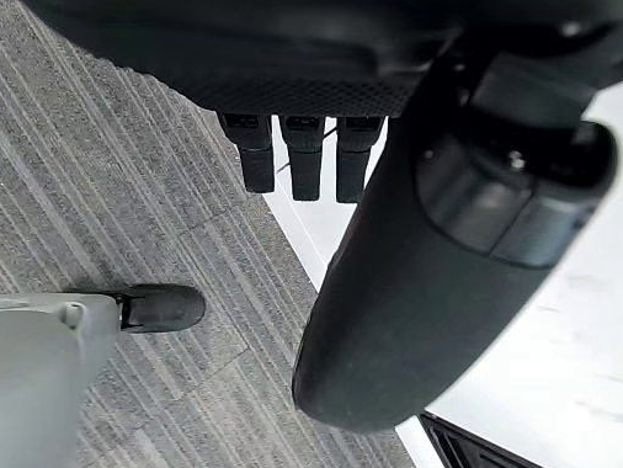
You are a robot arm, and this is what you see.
Find the depth of pixel (17, 238).
A: 254 mm
B: 127 mm
C: 509 mm
C
How far do you reckon pixel (30, 208) is from pixel (340, 253)?
A: 593 mm
B: 1127 mm
A
Given pixel (555, 340) and pixel (530, 118), return the one closer to the camera.
A: pixel (555, 340)
B: pixel (530, 118)
B
If I drew a straight line from pixel (530, 118) to pixel (555, 340), how long would it be?
A: 297 mm
B: 177 mm
C: 63 mm
D: 106 mm
A
Tell me if pixel (30, 208) is farther away than pixel (340, 253).
A: Yes
B: No
A
Tell me how far into the scene pixel (196, 208) sits, measured from the camera.
A: 588 mm
B: 166 mm
C: 1106 mm
D: 312 mm
A
what is distance of pixel (14, 128) to the camera
A: 159 mm
B: 345 mm
C: 509 mm
D: 234 mm
C
